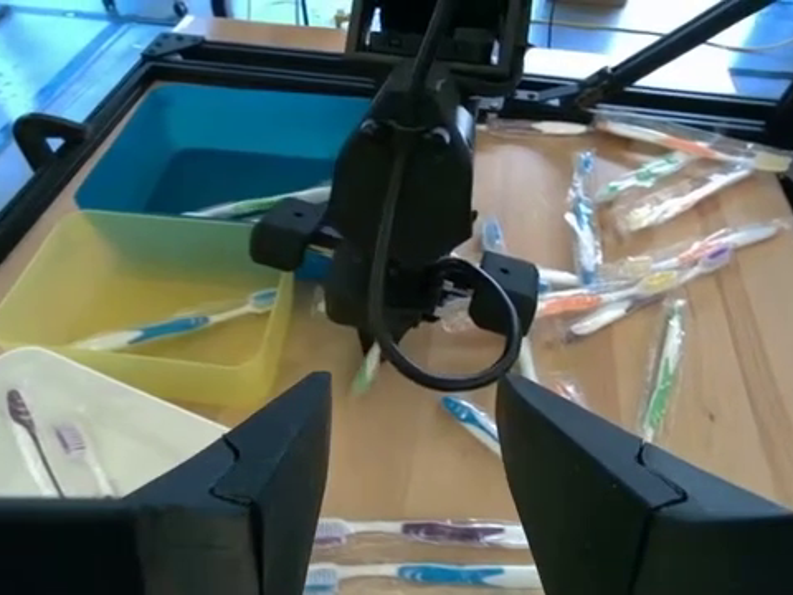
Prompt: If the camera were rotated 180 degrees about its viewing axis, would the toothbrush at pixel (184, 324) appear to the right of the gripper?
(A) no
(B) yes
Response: B

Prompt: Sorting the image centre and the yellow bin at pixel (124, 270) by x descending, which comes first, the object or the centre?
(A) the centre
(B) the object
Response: A

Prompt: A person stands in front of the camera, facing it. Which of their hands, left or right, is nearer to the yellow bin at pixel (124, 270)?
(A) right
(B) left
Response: A

